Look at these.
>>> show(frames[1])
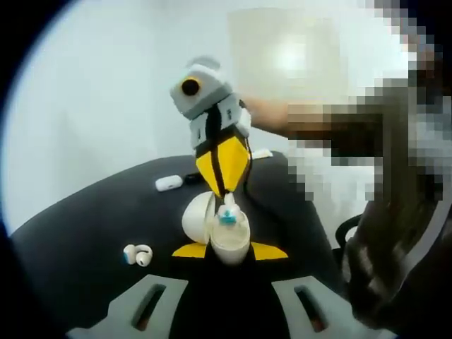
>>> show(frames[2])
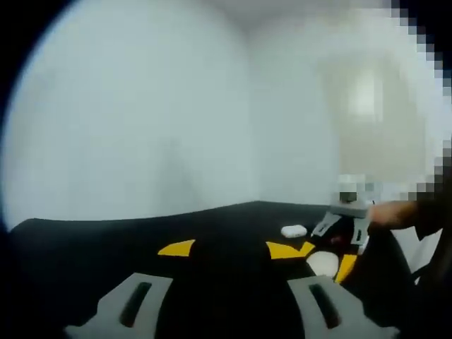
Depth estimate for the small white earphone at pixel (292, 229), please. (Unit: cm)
30.5
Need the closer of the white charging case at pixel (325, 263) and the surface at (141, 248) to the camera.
white charging case at pixel (325, 263)
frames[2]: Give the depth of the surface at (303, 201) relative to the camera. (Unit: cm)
70.8
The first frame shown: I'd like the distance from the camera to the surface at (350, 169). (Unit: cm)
56.7
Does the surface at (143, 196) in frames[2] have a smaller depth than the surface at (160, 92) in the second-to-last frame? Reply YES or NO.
YES
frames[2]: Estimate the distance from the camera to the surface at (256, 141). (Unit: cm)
87.8
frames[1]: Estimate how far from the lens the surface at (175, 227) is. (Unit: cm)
16.1
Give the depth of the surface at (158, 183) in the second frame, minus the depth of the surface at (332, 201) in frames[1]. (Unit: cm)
-13.9
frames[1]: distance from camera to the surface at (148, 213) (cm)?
19.2
